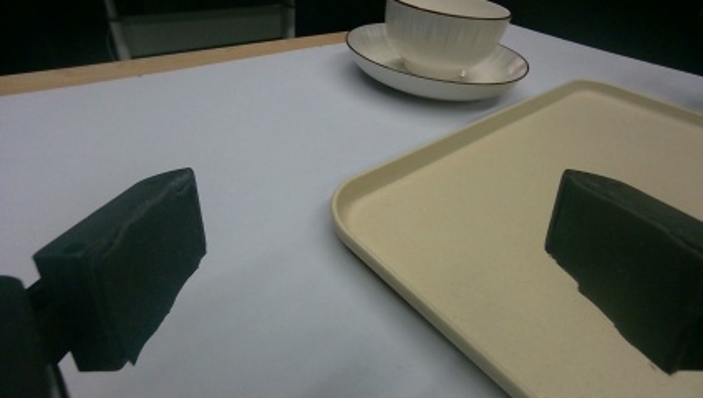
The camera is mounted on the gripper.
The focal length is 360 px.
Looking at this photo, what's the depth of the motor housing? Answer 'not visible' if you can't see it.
not visible
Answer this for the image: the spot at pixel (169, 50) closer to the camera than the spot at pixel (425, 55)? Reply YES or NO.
NO
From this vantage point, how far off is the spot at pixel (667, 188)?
It's 0.254 meters away.
